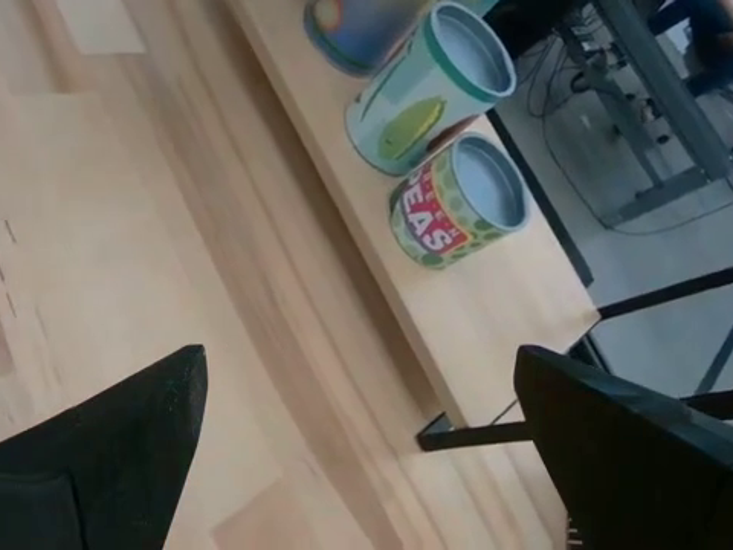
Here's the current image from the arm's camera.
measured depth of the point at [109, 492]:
0.06 m
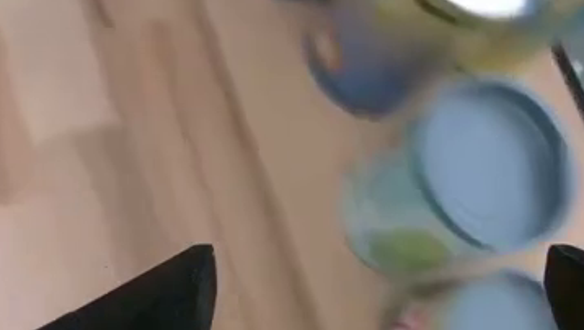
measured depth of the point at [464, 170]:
0.17 m
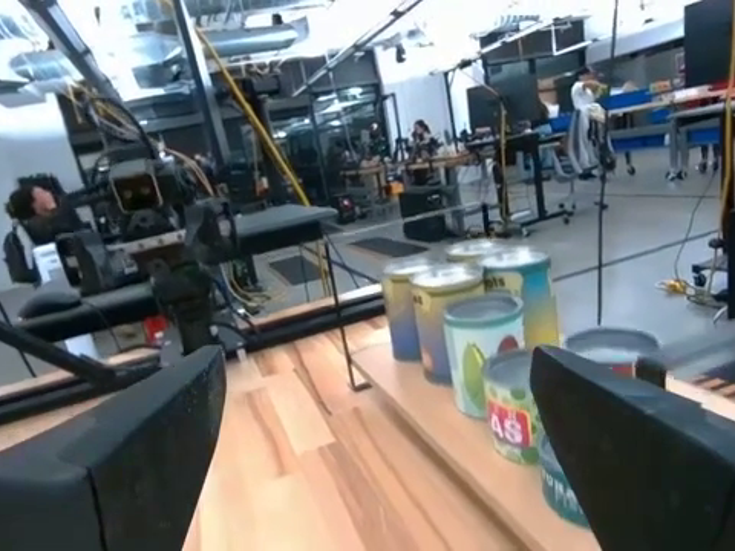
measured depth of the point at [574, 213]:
4.86 m
